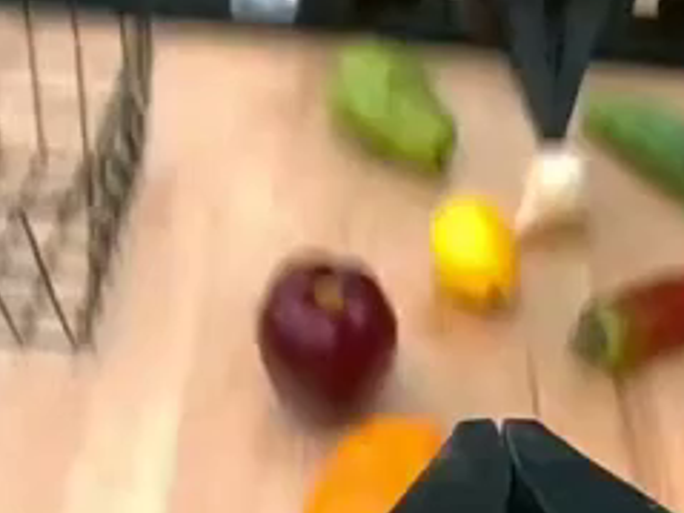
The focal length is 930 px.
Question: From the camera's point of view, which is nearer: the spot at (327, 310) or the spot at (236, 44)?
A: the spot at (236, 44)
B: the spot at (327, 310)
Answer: B

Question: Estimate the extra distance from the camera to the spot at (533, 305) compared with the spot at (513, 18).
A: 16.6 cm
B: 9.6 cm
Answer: A

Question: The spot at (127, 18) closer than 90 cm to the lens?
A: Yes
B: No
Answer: A

